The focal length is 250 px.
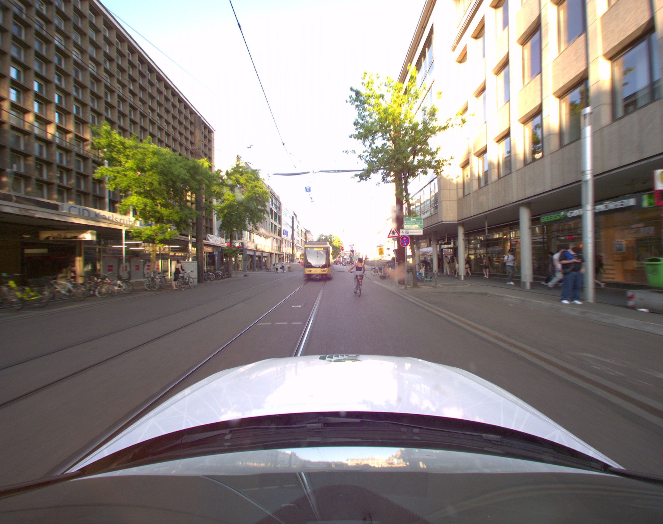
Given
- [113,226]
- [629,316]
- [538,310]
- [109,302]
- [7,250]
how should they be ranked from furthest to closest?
[7,250], [113,226], [109,302], [538,310], [629,316]

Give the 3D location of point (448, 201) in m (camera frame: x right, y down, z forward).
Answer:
(7.43, -3.83, 16.34)

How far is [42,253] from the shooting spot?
17202 millimetres

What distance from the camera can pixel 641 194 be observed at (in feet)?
22.8

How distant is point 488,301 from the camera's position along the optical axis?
29.5 feet

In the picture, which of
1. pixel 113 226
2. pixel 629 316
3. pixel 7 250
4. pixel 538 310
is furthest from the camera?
pixel 7 250

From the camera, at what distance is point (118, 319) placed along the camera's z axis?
6.99 m

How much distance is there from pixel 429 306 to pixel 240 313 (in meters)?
6.36

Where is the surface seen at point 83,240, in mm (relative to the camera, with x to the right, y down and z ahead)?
(-12814, -992, 12566)

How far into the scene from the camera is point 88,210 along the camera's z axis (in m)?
13.3

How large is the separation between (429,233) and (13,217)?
24.9m

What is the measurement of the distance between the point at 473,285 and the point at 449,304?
5931 mm

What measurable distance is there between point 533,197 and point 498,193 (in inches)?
86.9

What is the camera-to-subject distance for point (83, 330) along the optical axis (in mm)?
5961

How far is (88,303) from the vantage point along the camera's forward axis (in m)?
9.67

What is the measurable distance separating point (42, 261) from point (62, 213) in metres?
6.92

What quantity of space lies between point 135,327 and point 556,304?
11.5 metres

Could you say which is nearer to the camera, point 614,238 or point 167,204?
point 614,238

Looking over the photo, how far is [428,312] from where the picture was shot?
747cm

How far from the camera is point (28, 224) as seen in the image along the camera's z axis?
11.9 metres

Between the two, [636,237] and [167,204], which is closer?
[636,237]

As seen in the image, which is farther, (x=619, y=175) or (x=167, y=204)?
(x=167, y=204)

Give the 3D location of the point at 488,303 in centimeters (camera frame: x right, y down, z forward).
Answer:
(518, 145, 841)
